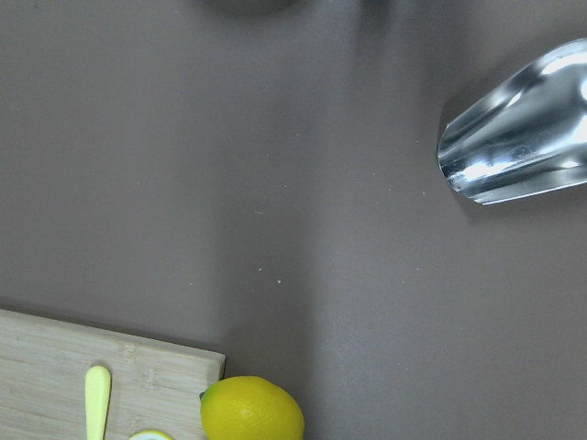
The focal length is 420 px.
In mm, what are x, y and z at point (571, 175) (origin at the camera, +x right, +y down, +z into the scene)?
(207, -32, 316)

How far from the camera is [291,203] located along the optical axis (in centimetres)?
36.6

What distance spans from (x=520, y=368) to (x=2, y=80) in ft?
1.725

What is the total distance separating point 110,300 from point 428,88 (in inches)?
13.27

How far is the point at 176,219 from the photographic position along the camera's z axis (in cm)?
38.0

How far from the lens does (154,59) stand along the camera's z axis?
372 millimetres

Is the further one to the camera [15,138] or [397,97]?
[15,138]

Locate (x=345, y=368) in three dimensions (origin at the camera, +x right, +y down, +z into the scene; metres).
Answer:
(0.044, 0.130, 0.370)

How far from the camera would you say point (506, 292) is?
0.349m

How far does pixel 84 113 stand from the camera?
0.383m

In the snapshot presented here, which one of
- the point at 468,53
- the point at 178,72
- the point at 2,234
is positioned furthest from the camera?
the point at 2,234

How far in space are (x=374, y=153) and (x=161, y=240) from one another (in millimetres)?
203

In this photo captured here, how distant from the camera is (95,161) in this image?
0.385m

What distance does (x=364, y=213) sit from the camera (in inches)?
14.14

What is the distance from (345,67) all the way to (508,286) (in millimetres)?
226

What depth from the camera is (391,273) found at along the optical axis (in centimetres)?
36.0

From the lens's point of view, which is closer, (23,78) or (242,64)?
(242,64)

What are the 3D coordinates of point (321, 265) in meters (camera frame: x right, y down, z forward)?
(0.023, 0.040, 0.367)

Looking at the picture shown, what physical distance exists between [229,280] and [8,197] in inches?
8.89

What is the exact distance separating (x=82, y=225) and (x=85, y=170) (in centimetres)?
5.1

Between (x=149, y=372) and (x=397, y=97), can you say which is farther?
(x=149, y=372)

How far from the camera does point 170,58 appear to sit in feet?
1.216

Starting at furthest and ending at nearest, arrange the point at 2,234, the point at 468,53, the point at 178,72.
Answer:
the point at 2,234
the point at 178,72
the point at 468,53
